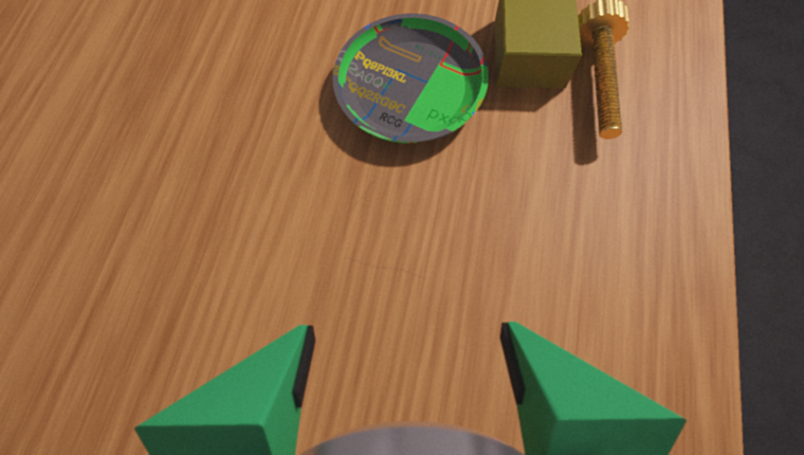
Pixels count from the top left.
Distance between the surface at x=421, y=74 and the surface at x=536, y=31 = 2.7 inches
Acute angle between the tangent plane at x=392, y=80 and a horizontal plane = 0 deg
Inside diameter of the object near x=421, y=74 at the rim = 3.3 inches
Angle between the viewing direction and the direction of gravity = 20 deg
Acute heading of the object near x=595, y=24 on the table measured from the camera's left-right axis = 85 deg
